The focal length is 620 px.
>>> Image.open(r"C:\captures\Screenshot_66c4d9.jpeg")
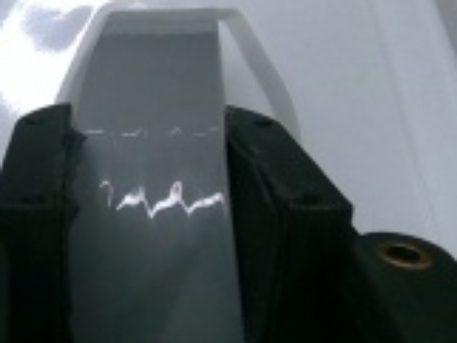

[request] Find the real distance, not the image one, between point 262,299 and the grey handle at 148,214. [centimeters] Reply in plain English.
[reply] The direct distance between point 262,299 and the grey handle at 148,214 works out to 2.0 cm.
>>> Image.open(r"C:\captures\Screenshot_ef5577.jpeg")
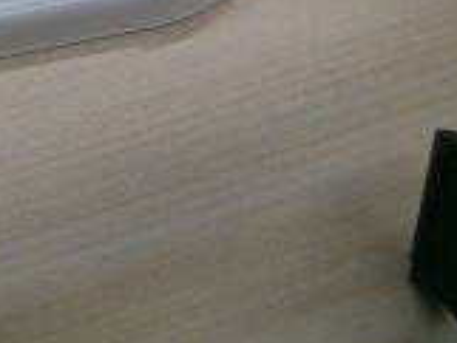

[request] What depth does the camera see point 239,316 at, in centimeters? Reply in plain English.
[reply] The estimated depth of point 239,316 from the camera is 10.2 cm.
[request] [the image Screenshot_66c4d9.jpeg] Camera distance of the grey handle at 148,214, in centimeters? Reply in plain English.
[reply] The range from the camera to the grey handle at 148,214 is 9.2 cm.
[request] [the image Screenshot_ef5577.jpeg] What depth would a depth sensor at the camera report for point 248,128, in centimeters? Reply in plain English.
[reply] Along the camera's viewing axis, point 248,128 is 11.6 cm out.
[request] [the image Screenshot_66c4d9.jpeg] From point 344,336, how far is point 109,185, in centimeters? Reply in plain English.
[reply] Going straight from point 344,336 to point 109,185 covers 3.8 cm.
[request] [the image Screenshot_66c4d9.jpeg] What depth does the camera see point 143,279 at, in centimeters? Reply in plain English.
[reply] Point 143,279 is at a depth of 8.9 cm.
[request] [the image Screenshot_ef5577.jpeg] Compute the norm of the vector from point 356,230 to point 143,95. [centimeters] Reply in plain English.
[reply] The estimated distance from point 143,95 to point 356,230 is 4.4 cm.
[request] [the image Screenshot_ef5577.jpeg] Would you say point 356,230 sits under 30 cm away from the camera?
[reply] Yep.
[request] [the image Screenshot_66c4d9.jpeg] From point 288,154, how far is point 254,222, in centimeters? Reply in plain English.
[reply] A straight line from point 288,154 to point 254,222 would be 1.2 cm long.
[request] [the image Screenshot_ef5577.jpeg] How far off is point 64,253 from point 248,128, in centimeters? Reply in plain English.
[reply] distance from point 248,128 to point 64,253 is roughly 4.0 cm
